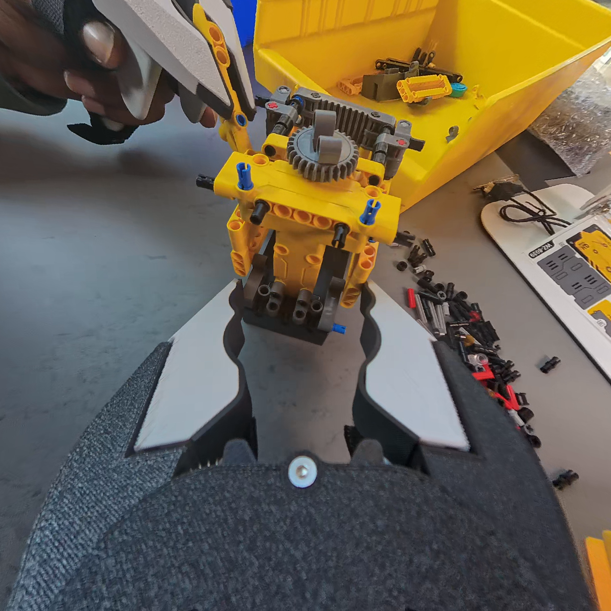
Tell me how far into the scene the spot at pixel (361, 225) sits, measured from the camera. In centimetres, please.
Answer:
About 9.5 centimetres
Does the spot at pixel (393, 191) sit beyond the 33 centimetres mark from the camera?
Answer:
No
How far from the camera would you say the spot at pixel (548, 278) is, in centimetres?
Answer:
About 22.5 centimetres
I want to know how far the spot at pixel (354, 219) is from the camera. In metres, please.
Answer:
About 0.097 metres
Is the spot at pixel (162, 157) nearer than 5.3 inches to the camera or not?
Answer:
No
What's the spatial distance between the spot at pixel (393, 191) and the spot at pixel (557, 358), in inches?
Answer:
About 6.9 inches
